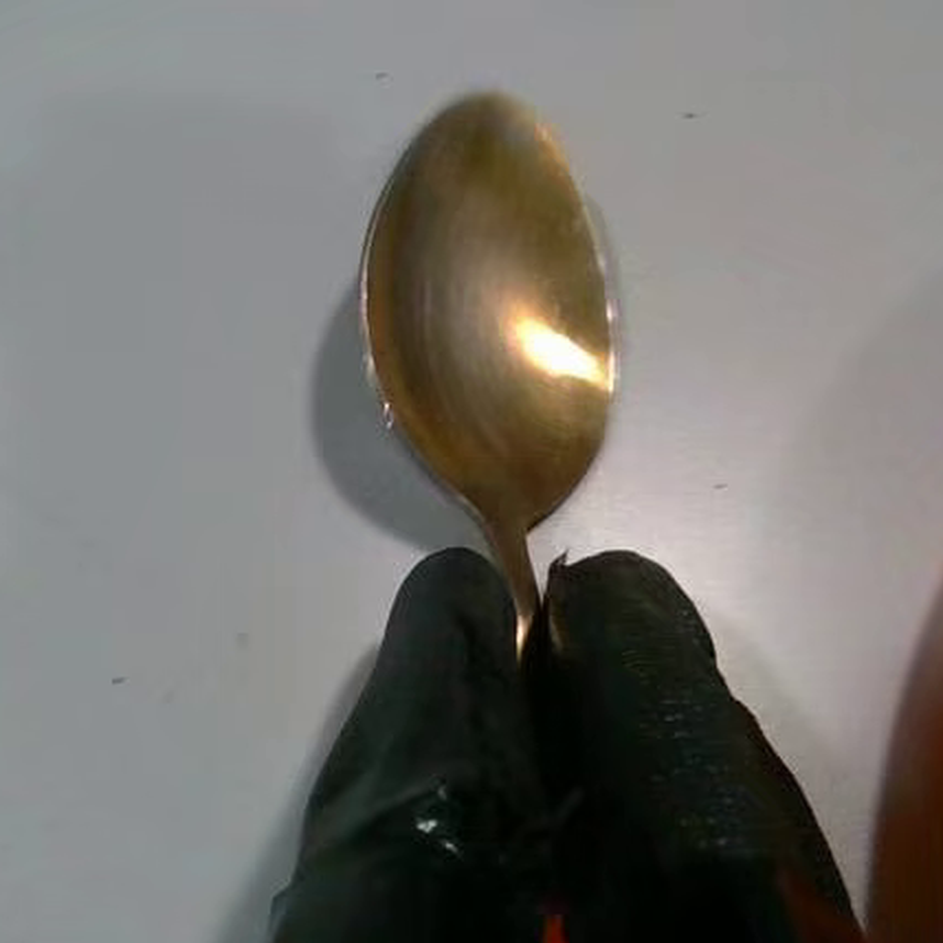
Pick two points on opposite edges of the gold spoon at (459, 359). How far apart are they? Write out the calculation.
Physical span ≈ 3.0 cm
Endpoints: (367, 364), (615, 351)
Span in pixels = √((615 − 367)² + (364 − 351)²) = 248 px
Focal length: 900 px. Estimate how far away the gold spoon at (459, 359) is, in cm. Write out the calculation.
Depth = focal length × physical span / span in pixels = 900 × 3.0 / 248 = 10.9 cm
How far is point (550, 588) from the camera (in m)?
0.09
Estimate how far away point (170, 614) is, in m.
0.11
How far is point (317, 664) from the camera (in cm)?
9.8
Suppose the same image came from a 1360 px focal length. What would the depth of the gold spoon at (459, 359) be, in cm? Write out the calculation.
Depth = focal length × physical span / span in pixels = 1360 × 3.0 / 248 = 16.5 cm
